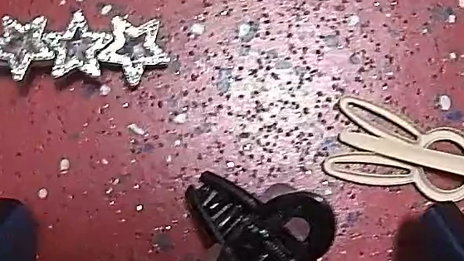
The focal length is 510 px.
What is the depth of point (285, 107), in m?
0.13
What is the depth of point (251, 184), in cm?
12.0
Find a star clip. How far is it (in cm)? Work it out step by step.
Position in the image: (134, 47)
Edge pixels: (104, 50), (166, 54)
Apparent size = √((166 - 104)² + (54 - 50)²) = 62 px
Physical size ≈ 1.5 cm
Distance from the camera = focal length · physical size / apparent size = 510 · 1.5 / 62 = 12.3 cm
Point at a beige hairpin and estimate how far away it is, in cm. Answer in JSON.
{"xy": [407, 156], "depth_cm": 12.1}
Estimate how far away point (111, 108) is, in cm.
12.3
